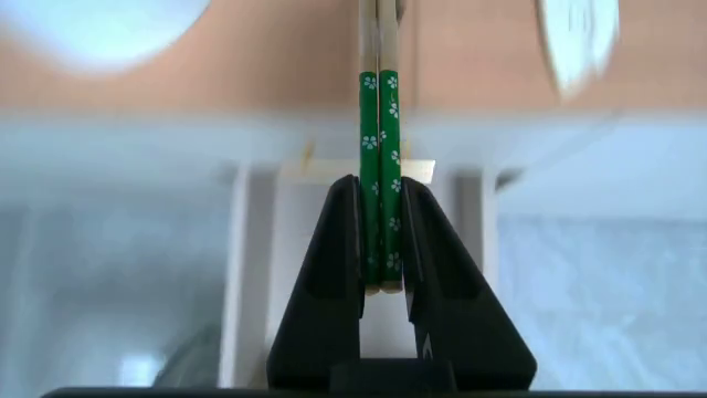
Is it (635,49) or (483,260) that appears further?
(483,260)

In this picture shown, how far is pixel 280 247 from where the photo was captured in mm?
634

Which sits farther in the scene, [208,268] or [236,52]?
[208,268]

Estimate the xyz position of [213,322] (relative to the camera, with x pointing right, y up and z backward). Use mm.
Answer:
(-393, -356, -1039)

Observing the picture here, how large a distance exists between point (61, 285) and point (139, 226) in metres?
0.290

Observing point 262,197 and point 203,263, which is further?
point 203,263

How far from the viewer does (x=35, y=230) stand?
1121mm

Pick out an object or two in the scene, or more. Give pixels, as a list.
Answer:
- chopsticks (380, 122)

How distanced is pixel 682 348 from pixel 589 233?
14.03 inches

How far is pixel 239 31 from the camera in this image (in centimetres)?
26.7

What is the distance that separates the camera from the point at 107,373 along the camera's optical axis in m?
1.044

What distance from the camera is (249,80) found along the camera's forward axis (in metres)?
0.259

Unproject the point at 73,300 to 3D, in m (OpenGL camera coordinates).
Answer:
(-0.831, -0.305, -1.080)

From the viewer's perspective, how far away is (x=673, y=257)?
3.126 feet

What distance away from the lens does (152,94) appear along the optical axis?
268 mm

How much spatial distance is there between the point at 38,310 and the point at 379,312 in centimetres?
110.6

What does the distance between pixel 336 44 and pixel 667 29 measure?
0.235 m

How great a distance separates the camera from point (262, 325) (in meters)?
0.586
